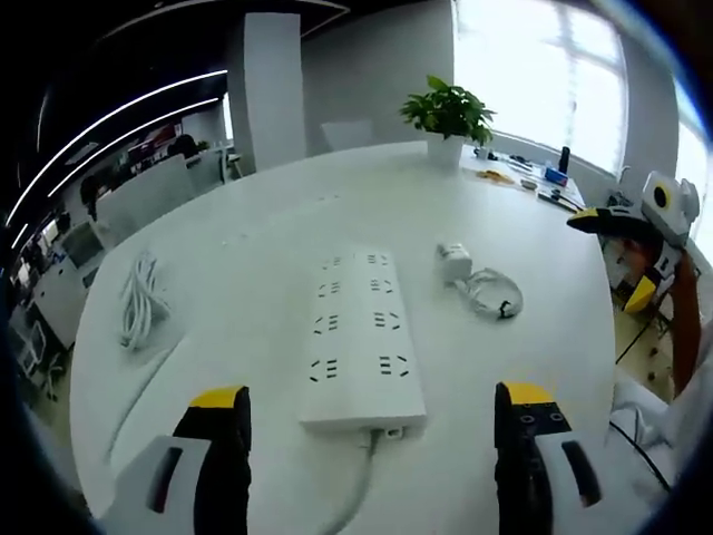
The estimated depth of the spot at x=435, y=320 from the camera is 234 mm.
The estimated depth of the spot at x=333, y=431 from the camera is 144 mm.
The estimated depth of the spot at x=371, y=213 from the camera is 438 mm.
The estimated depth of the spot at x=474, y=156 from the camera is 1029 mm.
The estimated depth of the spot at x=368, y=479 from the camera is 119 mm.
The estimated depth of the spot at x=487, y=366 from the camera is 186 mm.
